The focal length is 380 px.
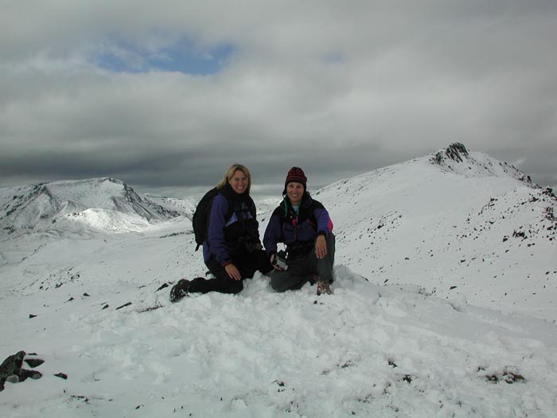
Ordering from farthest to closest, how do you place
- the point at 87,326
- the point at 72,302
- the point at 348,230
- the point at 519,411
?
the point at 348,230
the point at 72,302
the point at 87,326
the point at 519,411

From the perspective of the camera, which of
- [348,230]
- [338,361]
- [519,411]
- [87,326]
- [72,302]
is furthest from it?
[348,230]

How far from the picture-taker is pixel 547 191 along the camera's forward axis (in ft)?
70.9

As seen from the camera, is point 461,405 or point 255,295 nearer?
point 461,405

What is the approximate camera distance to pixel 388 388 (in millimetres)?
4914

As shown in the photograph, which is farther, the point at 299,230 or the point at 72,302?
the point at 72,302

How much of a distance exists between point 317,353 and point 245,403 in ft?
5.48

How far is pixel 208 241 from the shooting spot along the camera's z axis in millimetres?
8336

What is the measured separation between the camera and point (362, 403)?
466 centimetres

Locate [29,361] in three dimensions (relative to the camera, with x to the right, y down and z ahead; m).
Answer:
(-3.53, 2.16, 5.37)

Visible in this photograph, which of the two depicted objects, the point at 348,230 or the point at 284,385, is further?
the point at 348,230

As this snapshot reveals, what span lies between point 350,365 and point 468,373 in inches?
62.5

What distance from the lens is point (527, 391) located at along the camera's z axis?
15.5 feet

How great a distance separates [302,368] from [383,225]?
74.5 ft

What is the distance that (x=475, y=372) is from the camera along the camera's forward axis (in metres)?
5.23

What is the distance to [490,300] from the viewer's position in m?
13.8

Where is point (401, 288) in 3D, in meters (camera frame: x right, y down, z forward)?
(3.00, 1.94, 9.23)

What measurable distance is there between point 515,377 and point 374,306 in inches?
105

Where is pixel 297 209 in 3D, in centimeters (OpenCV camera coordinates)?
(41, 0, 840)

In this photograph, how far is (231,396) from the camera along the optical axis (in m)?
4.76

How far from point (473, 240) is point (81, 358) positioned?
756 inches

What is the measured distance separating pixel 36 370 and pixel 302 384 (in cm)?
363

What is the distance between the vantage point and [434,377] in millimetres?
5102
